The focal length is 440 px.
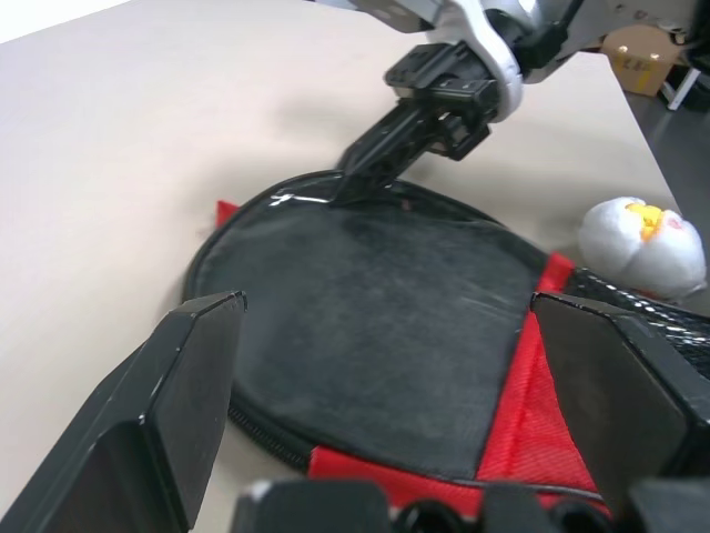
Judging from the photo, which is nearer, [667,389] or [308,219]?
[667,389]

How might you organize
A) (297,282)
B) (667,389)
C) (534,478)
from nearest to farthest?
(667,389) < (534,478) < (297,282)

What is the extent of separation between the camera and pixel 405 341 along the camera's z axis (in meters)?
0.202

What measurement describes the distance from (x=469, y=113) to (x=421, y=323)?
4.53 inches

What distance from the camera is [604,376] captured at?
7.5 centimetres

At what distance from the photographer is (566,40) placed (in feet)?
0.779

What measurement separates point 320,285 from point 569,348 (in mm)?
148

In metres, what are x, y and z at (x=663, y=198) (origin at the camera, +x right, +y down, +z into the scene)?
(0.239, -0.055, 0.322)

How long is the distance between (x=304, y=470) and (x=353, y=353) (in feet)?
0.183

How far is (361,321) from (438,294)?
4.6 cm

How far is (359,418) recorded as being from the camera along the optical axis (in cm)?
17.2

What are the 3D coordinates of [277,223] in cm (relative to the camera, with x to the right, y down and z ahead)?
(-4.2, -2.7, 25.1)

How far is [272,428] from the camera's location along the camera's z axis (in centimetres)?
16.1

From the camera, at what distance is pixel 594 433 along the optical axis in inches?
3.02

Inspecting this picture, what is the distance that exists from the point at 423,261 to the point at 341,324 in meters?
0.065

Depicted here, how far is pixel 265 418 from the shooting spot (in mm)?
163

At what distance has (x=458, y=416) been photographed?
0.579ft

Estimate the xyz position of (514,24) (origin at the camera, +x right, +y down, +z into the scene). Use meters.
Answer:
(0.088, -0.131, 0.227)

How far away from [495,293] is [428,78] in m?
0.119

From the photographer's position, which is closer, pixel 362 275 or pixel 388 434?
pixel 388 434

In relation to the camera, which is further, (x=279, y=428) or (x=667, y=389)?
(x=279, y=428)

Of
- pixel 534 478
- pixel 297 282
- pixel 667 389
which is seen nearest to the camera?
pixel 667 389

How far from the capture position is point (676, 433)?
0.059m
